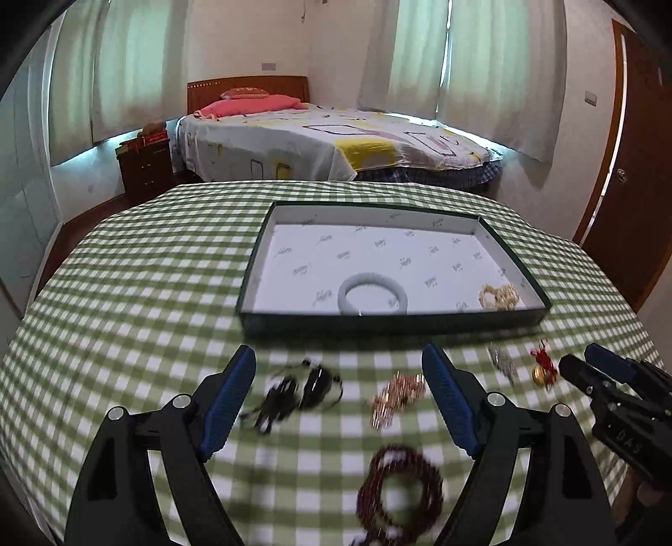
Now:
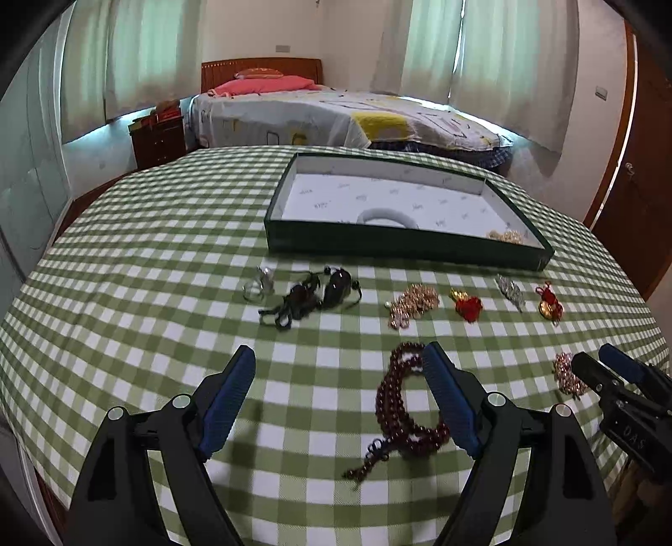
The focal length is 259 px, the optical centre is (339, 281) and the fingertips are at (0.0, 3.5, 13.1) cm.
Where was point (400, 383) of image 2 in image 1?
[381, 484]
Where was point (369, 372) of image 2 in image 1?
[350, 477]
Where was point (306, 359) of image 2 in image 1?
[288, 464]
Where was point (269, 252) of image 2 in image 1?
[245, 337]
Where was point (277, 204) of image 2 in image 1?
[253, 273]
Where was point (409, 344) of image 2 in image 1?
[391, 446]
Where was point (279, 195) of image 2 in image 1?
[255, 260]
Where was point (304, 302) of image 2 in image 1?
[283, 405]
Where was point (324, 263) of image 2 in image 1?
[303, 352]
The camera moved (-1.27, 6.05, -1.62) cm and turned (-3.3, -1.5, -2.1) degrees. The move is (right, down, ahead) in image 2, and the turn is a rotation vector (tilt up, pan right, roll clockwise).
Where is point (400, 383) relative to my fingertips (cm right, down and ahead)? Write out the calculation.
Same point in image 1: (381, 484)
Lens distortion: too large to triangulate
Estimated depth: about 14.7 cm
Right of the camera: about 3.7 cm
Down from the camera: about 6.3 cm
From the fingertips = (right, down, depth) - fingertips = (3.7, 6.3, 14.7) - (0.0, 3.5, 13.1) = (3.7, 2.8, 1.6) cm
Would the fingertips close on that exact spot? no
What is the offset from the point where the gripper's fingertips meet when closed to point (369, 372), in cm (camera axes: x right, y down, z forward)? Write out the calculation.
Same point in image 1: (350, 477)
Lens distortion: too large to triangulate
Estimated depth: about 15.6 cm
Right of the camera: about 1.9 cm
Down from the camera: about 5.8 cm
From the fingertips = (right, down, depth) - fingertips = (1.9, 5.8, 15.6) - (0.0, 3.5, 13.1) = (1.9, 2.3, 2.5) cm
Would the fingertips close on that exact spot? no
